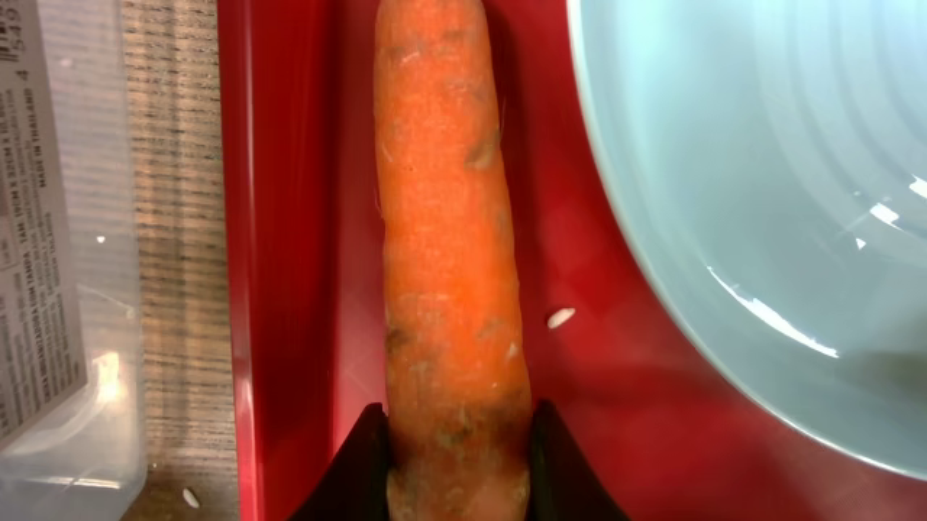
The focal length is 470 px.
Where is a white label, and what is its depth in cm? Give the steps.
Pixel: (44, 363)
Edge pixels: (43, 55), (43, 414)
Size in the image = 414 - 55 = 359 px
Real size: about 5.3 cm
Distance from the camera = focal length * real size / size in the image = 470 * 5.3 / 359 = 6.9 cm
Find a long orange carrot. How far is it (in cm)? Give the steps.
Pixel: (458, 391)
Edge pixels: (384, 262), (513, 258)
Size in the image = sqrt((513 - 384)^2 + (262 - 258)^2) = 129 px
Real size: about 2.1 cm
Distance from the camera = focal length * real size / size in the image = 470 * 2.1 / 129 = 7.7 cm
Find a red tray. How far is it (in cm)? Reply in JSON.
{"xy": [693, 456], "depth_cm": 10.9}
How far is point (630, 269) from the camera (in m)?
0.10
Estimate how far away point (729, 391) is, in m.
0.10
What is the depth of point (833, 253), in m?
0.09
